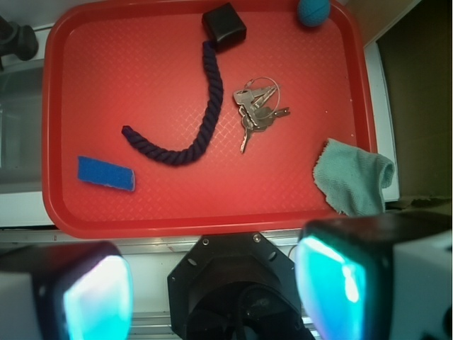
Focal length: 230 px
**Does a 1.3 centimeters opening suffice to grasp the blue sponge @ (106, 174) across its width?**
no

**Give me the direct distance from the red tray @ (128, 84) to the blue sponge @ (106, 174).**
~12.1 centimeters

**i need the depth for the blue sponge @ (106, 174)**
~28.0 centimeters

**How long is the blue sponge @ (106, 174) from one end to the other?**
~7.2 centimeters

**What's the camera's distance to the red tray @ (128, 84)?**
~30.2 centimeters

